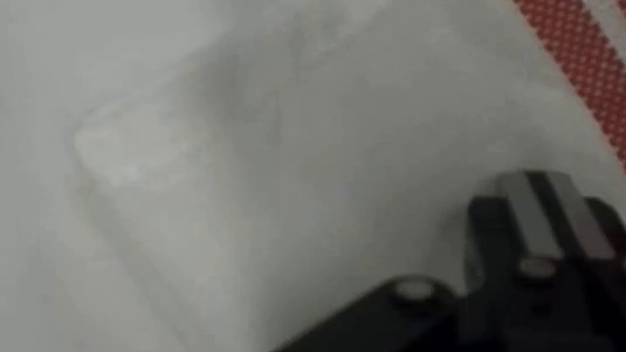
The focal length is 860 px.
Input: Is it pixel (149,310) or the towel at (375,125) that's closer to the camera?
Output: the towel at (375,125)
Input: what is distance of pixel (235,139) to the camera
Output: roughly 18.9 centimeters
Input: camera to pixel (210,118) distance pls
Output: roughly 18.9 centimeters
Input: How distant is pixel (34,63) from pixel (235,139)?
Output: roughly 5.1 centimeters
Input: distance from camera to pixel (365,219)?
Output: roughly 18.7 centimeters
